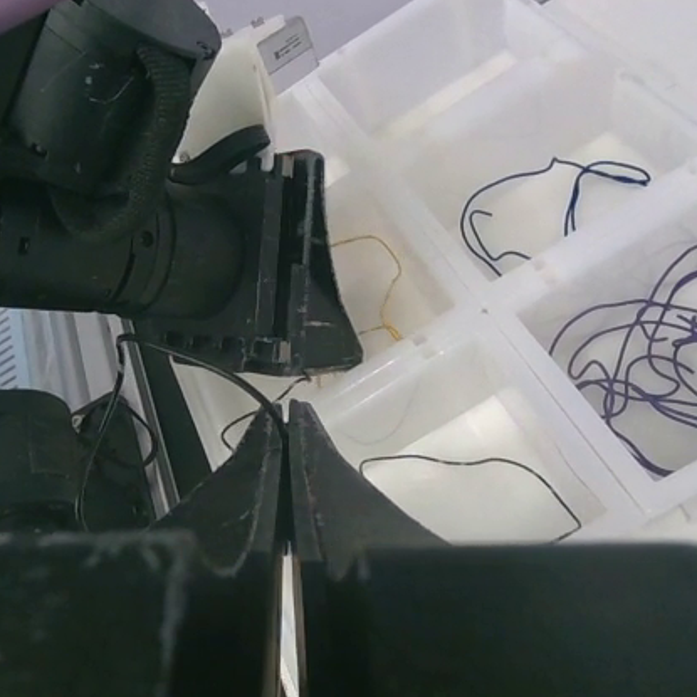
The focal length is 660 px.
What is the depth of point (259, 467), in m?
0.104
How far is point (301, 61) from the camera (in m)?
0.301
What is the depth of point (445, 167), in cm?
44.2
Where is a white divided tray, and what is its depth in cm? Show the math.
Location: (538, 103)
Edge pixels: (418, 453), (668, 93)
Apparent size = √((668 − 418)² + (453 − 93)²) = 438 px
Physical size ≈ 26.8 cm
Distance = focal length × physical size ÷ apparent size = 660 × 26.8 ÷ 438 = 40.4 cm
